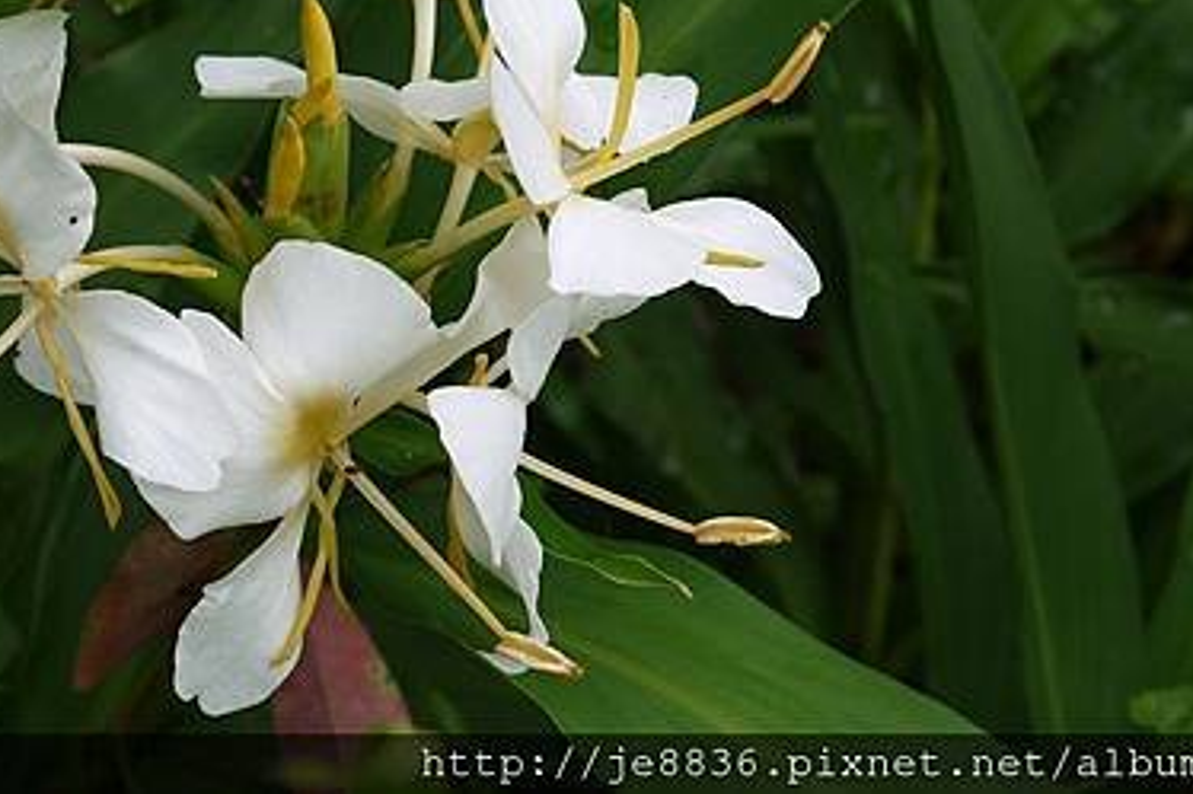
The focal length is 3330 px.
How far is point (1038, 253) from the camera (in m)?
0.776
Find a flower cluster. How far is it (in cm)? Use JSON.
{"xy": [330, 243], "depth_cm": 59.9}
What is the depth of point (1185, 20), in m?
0.935
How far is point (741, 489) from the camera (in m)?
0.944
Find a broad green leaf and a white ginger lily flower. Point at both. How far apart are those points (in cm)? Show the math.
Broad green leaf: at (1035, 397), depth ≈ 77.9 cm
White ginger lily flower: at (288, 451), depth ≈ 55.8 cm
Gap across the image ≈ 17.6 cm
Depth gap = 77.9 - 55.8 = 22.1 cm
Total distance = √(gap across the image² + depth gap²) = √(17.6² + 22.1²) = 28.3 cm
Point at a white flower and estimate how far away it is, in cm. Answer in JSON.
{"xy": [49, 294], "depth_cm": 56.5}
